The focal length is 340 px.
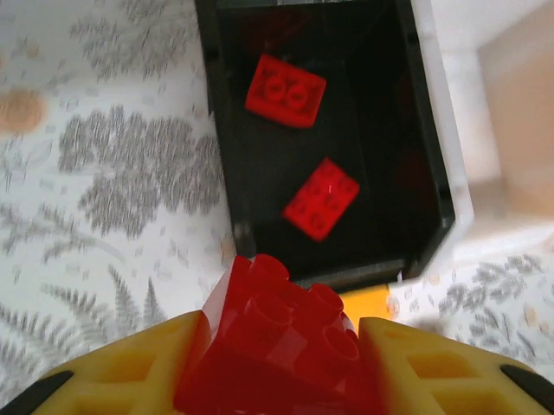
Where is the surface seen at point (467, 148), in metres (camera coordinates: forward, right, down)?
(0.276, 0.155, -0.049)

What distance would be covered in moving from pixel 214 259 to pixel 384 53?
178mm

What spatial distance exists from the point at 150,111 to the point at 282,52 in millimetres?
101

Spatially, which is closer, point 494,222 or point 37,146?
point 37,146

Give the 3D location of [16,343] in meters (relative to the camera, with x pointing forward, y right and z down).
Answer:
(0.220, -0.173, 0.089)

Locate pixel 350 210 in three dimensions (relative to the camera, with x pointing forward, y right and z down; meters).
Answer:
(0.254, 0.053, 0.002)

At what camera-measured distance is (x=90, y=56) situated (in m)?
0.23

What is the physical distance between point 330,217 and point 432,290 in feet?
0.39

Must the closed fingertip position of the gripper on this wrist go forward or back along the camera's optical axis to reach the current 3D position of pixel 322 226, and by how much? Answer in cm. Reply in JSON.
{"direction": "forward", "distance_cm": 13.5}

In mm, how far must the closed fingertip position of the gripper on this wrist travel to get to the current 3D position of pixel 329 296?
15

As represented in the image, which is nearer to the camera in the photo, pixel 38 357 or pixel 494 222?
pixel 38 357

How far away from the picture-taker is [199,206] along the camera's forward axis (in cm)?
24.2

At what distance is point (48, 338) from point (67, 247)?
6.2cm

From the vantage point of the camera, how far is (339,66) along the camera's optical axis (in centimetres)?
25.6

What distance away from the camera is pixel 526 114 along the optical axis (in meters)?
0.25

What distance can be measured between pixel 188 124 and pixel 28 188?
0.372 feet

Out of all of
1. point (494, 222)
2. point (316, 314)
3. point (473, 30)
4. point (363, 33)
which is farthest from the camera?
point (494, 222)

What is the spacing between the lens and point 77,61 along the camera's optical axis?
9.02 inches

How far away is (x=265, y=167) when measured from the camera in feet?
0.80

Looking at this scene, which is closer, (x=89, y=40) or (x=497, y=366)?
(x=497, y=366)

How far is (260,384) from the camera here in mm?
67

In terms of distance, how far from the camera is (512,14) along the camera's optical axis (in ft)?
0.78

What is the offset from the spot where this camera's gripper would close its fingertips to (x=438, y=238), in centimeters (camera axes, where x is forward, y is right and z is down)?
(10.0, 9.0, -1.7)

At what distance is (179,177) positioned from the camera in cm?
24.0

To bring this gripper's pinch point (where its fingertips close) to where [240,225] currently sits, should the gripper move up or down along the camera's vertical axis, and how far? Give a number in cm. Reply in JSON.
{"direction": "up", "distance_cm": 2.6}

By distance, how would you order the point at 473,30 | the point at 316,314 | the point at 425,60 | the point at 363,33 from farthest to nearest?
the point at 473,30
the point at 363,33
the point at 425,60
the point at 316,314

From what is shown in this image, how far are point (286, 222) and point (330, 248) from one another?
0.04 m
